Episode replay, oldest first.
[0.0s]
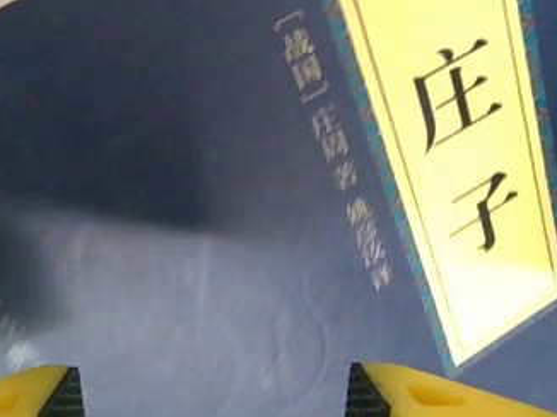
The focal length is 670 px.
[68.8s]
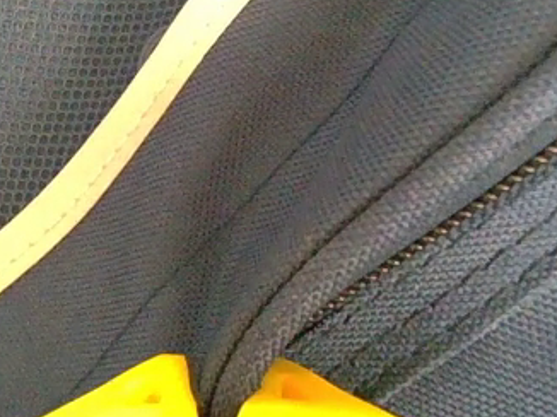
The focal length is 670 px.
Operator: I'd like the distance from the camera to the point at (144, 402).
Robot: 80 mm
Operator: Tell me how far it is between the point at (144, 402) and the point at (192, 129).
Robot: 46 mm
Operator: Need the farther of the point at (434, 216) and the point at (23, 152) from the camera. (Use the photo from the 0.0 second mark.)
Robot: The point at (434, 216)
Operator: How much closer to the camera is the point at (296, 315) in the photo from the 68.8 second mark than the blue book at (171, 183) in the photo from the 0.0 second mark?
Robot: 27 mm
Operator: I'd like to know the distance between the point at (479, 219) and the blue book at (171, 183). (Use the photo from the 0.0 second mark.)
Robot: 64 mm
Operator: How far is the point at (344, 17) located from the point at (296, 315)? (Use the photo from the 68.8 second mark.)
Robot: 47 mm
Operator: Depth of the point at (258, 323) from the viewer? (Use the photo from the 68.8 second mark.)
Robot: 78 mm
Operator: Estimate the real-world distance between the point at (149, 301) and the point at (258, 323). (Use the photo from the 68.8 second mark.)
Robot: 35 mm
